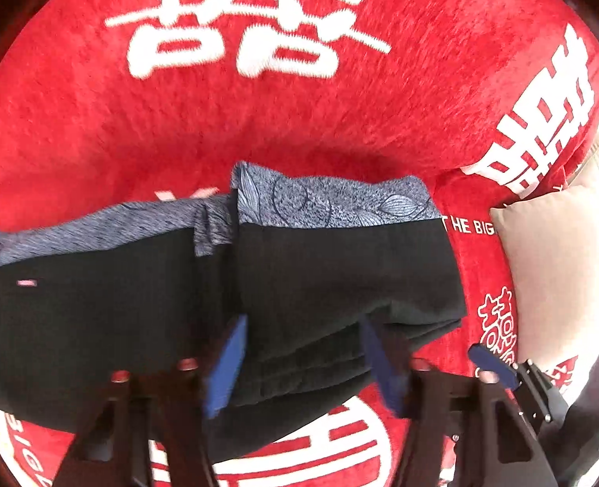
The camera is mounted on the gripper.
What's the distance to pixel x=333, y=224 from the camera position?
approx. 18.0 cm
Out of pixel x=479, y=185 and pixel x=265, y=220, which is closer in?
pixel x=265, y=220
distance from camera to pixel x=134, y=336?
approx. 14.9 cm
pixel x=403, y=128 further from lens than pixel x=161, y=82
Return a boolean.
true
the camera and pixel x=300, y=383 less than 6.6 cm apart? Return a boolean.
false
